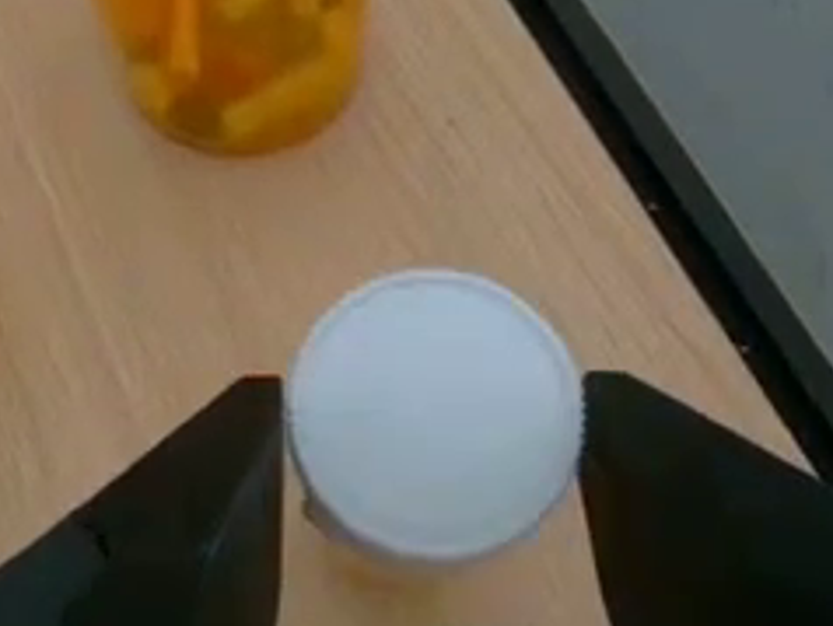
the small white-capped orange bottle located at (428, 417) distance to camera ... 0.095 m
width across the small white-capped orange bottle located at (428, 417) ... 0.025 m
